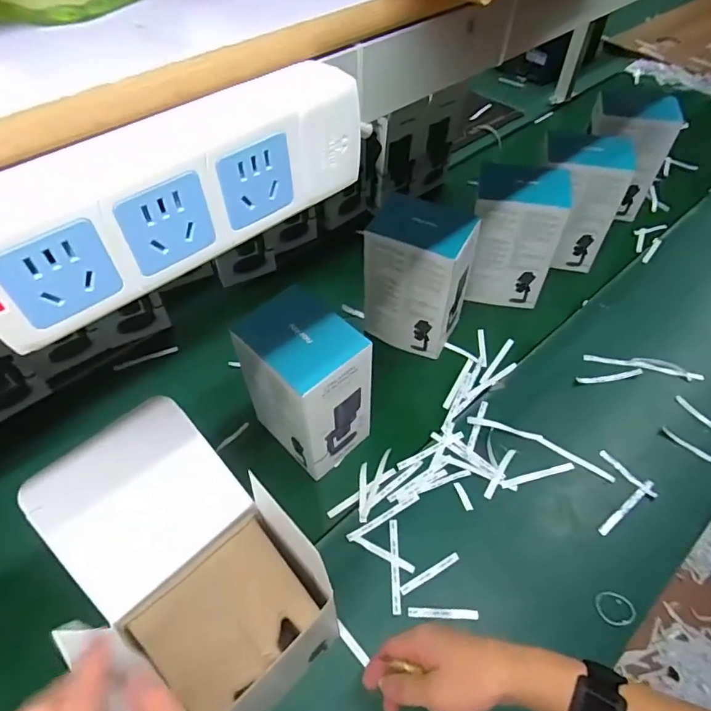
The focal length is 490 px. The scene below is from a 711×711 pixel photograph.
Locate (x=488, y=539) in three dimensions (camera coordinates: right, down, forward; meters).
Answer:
(0.181, 0.251, 0.663)

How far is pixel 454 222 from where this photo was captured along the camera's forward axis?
0.75 m

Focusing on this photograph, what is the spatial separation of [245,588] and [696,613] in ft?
4.35

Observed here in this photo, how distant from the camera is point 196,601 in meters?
0.42

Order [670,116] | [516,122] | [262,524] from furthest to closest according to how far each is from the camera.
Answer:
1. [516,122]
2. [670,116]
3. [262,524]

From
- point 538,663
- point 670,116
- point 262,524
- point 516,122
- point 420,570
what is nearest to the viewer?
point 538,663

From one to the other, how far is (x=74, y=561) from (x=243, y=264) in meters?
0.66

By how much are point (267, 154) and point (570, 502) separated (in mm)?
674

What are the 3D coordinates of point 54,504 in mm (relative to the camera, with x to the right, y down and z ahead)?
(-249, 123, 401)

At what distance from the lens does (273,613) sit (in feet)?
1.38

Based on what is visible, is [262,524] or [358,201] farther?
[358,201]

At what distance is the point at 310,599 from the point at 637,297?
1.02 meters

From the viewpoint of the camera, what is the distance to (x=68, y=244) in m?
0.17

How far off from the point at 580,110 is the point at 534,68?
0.879 feet

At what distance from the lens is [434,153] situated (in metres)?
1.09

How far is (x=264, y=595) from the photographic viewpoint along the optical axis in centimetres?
42.7

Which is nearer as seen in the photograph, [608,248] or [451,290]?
[451,290]

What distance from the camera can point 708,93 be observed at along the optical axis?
4.904 feet

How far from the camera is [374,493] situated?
27.72 inches

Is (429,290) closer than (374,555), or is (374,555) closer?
(374,555)

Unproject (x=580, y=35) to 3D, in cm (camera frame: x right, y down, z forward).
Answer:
(60.4, -86.0, 130.6)

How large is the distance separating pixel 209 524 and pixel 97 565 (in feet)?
0.31

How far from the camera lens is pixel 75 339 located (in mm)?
839
